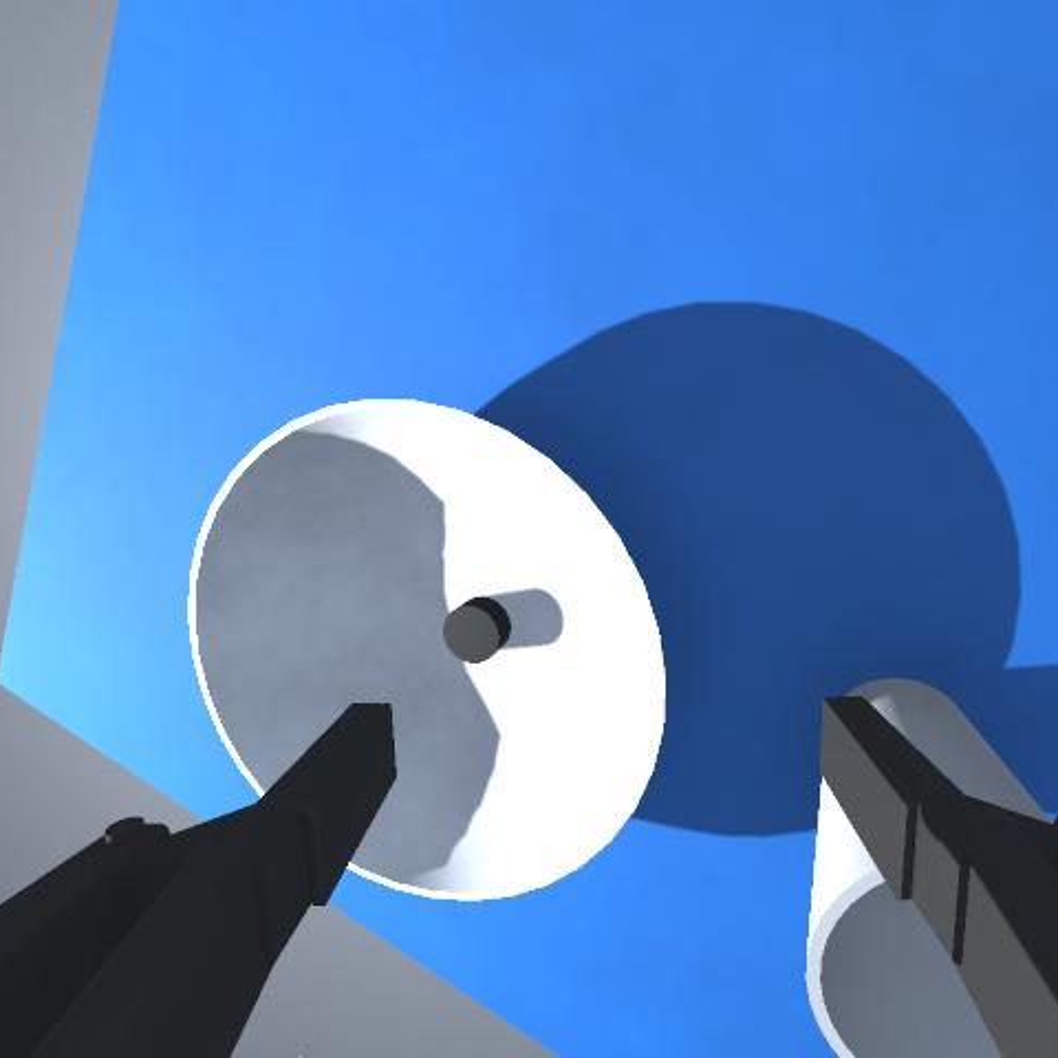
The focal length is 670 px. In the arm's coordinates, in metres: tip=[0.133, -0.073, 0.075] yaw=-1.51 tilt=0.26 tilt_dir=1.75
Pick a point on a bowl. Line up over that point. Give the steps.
Bowl: pixel (362, 616)
Where the gripper would land: (684, 581)
Offset right in the image ≈ -0.136 m
Offset up in the image ≈ -0.021 m
Image right, in the arm's axes = (cos(yaw), sin(yaw)) = (cos(-1.51), sin(-1.51)) = (0.061, -0.998)
Image up, in the arm's axes = (-sin(yaw), cos(yaw)) = (0.998, 0.061)
Move = offset right · image right + offset up · image up = -0.136 · (0.061, -0.998) + (-0.021) · (0.998, 0.061) = (-0.029, 0.134) m
Target = tip + move = (0.133, -0.073) + (-0.029, 0.134) = (0.104, 0.061) m
Distance to move = √((-0.029)² + 0.134²) = 0.137 m
Lined up to begin with (within 0.02 m)? 0.137 ≥ 0.02, so no
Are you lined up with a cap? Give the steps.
Cap: pixel (477, 629)
Where the gripper would land: (684, 581)
Offset right in the image ≈ -0.077 m
Offset up in the image ≈ -0.018 m
Image right, in the arm's axes = (cos(yaw), sin(yaw)) = (cos(-1.51), sin(-1.51)) = (0.061, -0.998)
Image up, in the arm's axes = (-sin(yaw), cos(yaw)) = (0.998, 0.061)
Move = offset right · image right + offset up · image up = -0.077 · (0.061, -0.998) + (-0.018) · (0.998, 0.061) = (-0.023, 0.076) m
Target = tip + move = (0.133, -0.073) + (-0.023, 0.076) = (0.110, 0.003) m
Distance to move = √((-0.023)² + 0.076²) = 0.079 m
Lined up (within 0.02 m)? 0.079 ≥ 0.02, so no
